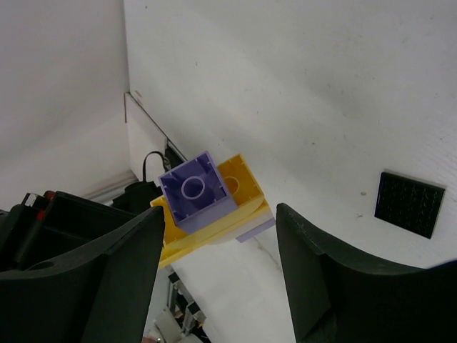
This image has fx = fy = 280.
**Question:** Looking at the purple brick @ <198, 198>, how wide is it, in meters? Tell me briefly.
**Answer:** About 0.031 m.

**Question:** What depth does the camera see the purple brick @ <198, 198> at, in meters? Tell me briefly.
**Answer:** About 0.148 m.

